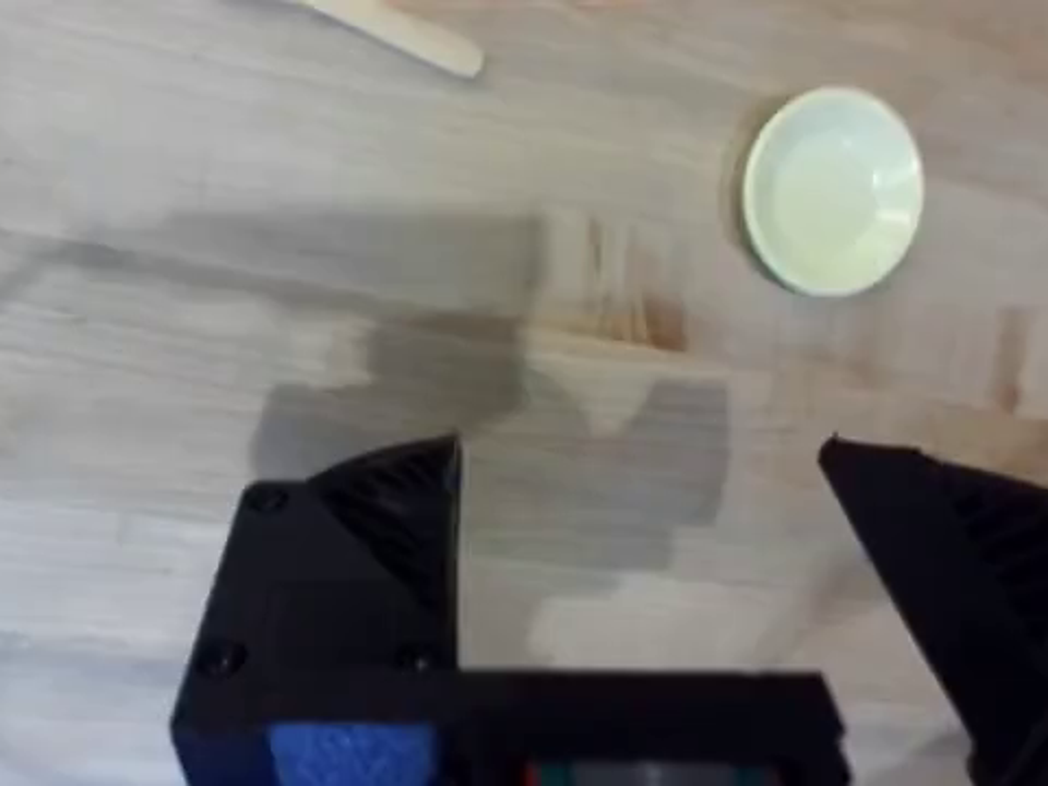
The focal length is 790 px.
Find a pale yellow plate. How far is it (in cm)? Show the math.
Position in the image: (832, 175)
Edge pixels: (832, 88), (832, 295)
Span in the image = 295 − 88 = 207 px
True span ≈ 8.1 cm
Depth = focal length × true span ÷ span in the image = 790 × 8.1 ÷ 207 = 30.9 cm
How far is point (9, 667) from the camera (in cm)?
28.1
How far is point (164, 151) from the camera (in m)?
0.275
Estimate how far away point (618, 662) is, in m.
0.331
